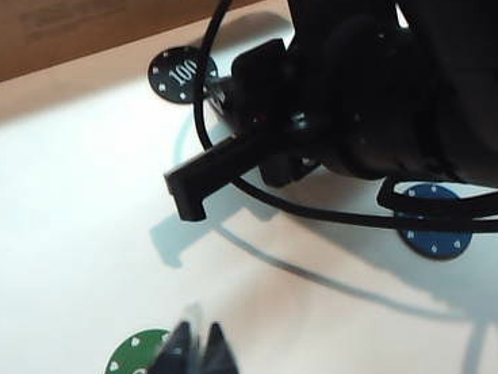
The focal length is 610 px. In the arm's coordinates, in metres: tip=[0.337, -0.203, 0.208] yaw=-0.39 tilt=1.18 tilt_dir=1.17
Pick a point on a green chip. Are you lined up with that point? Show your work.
Green chip: at (129, 363)
Where the gripper would land, going straight down: below the picture
Offset right in the picture ≈ -0.036 m
Offset up in the picture ≈ 0.045 m
Picture right, in the arm's axes = (cos(yaw), sin(yaw)) = (cos(-0.39), sin(-0.39)) = (0.925, -0.380)
Picture up, in the arm's axes = (-sin(yaw), cos(yaw)) = (0.380, 0.925)
Move = offset right * picture right + offset up * picture up = -0.036 * (0.925, -0.380) + 0.045 * (0.380, 0.925) = (-0.016, 0.055) m
New position = tip + move = (0.337, -0.203) + (-0.016, 0.055) = (0.321, -0.148) m
Length of the move = sqrt((-0.016)^2 + 0.055^2) = 0.057 m
Lined up (within 0.02 m)? 0.057 >= 0.02, so no
